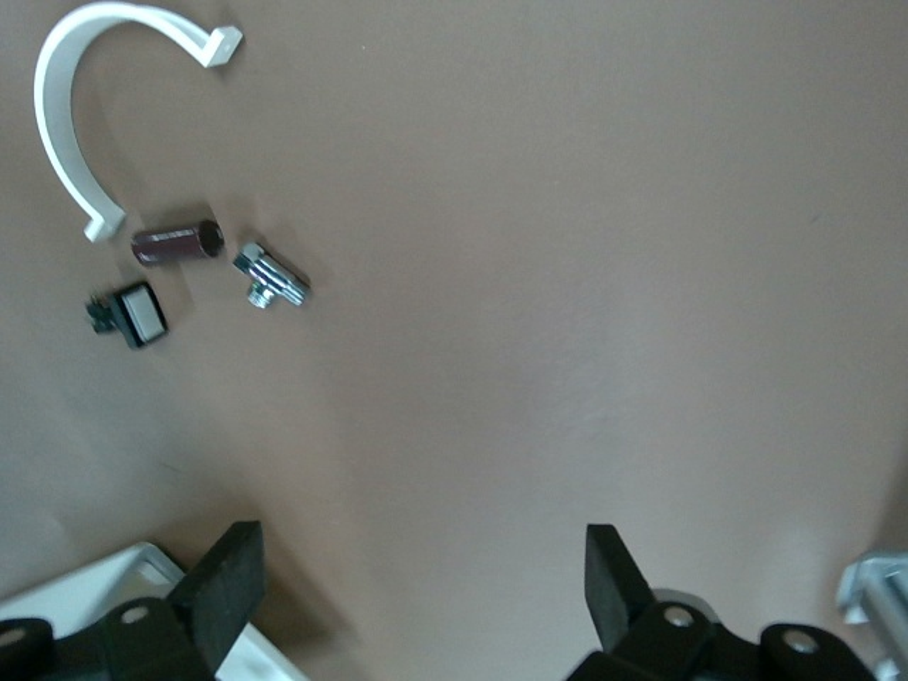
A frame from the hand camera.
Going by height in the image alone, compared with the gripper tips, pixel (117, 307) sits higher.
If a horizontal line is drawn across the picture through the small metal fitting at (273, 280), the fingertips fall below it.
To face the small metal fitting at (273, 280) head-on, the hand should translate 133 mm to the left and 90 mm up.
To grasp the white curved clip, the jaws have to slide left.
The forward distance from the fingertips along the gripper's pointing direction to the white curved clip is 206 mm.
